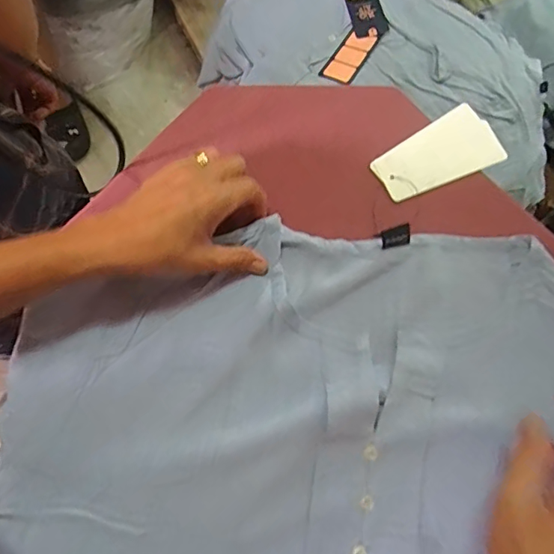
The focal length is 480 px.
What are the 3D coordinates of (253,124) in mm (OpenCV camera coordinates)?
(-22, -143, 451)

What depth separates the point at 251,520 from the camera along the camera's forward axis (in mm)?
338

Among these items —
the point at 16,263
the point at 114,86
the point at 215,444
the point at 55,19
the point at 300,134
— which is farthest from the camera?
the point at 114,86

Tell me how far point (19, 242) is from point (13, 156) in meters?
0.221

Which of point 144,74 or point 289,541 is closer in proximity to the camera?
point 289,541

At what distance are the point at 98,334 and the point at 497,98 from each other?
56.3cm

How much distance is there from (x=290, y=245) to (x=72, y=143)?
1098 millimetres

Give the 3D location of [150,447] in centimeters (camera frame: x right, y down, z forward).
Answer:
(-9.3, 12.5, 35.5)

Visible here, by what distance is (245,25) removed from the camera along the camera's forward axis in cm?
71.5

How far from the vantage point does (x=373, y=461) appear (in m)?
0.357

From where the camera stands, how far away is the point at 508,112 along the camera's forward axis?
0.624 m

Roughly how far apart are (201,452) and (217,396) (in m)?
0.041

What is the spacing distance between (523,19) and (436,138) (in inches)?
20.33

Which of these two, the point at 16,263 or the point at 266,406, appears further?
the point at 266,406

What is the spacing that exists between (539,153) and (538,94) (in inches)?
3.09

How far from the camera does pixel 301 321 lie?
15.28 inches

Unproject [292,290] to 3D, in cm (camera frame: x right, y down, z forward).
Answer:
(1.3, 1.1, 39.5)

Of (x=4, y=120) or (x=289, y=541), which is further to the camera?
(x=4, y=120)

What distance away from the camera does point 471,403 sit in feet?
1.220

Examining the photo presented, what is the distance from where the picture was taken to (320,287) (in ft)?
1.302

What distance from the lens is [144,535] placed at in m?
0.339

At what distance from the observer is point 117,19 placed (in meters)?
1.356

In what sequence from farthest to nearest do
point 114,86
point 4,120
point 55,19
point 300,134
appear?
1. point 114,86
2. point 55,19
3. point 4,120
4. point 300,134
